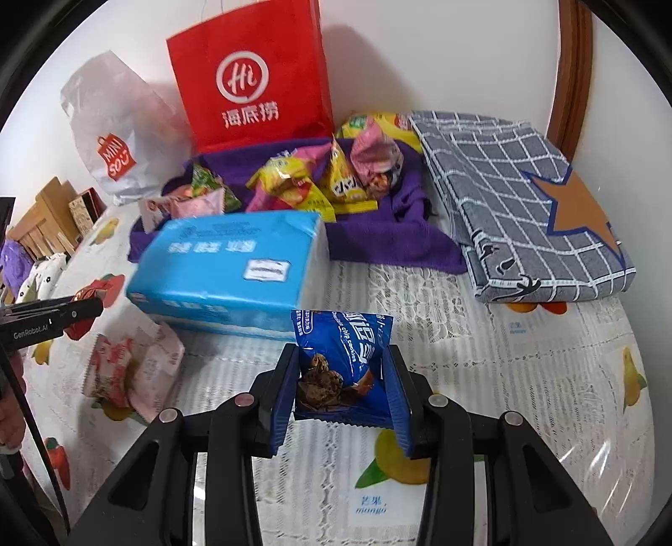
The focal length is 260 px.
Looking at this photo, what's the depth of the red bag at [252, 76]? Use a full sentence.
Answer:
The distance between the lens and the red bag at [252, 76] is 25.5 cm.
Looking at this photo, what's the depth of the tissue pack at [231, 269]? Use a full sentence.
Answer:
The distance between the lens and the tissue pack at [231, 269] is 15.2 cm.
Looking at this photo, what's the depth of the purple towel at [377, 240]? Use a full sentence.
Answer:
The distance between the lens and the purple towel at [377, 240] is 20.6 cm.
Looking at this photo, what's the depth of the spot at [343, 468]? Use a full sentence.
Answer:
The distance between the lens and the spot at [343, 468] is 12.6 cm.
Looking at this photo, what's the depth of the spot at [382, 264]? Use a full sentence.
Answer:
The distance between the lens and the spot at [382, 264] is 22.4 cm.
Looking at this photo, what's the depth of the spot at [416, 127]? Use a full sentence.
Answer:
The distance between the lens and the spot at [416, 127] is 28.4 cm.
